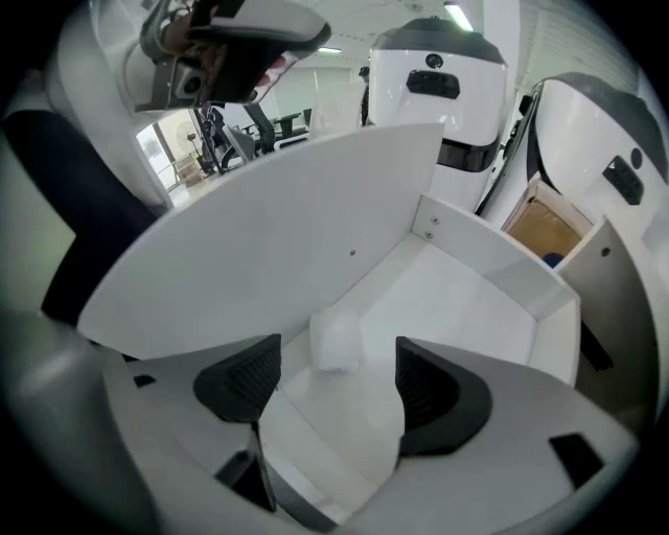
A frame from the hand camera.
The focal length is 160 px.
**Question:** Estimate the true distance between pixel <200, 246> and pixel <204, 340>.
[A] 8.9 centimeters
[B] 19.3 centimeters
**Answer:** [A] 8.9 centimeters

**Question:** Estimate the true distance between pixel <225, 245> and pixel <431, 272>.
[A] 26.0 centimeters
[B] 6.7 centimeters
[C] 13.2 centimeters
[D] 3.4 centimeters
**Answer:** [A] 26.0 centimeters

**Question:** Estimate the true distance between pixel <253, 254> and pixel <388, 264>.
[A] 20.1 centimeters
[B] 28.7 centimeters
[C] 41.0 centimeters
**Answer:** [A] 20.1 centimeters

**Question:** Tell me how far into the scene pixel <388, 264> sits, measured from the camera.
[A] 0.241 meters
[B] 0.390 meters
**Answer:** [A] 0.241 meters

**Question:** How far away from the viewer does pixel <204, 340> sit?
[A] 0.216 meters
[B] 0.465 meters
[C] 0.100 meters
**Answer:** [C] 0.100 meters

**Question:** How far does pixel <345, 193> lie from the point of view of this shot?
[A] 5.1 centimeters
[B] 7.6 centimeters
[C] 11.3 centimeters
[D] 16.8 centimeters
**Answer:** [C] 11.3 centimeters

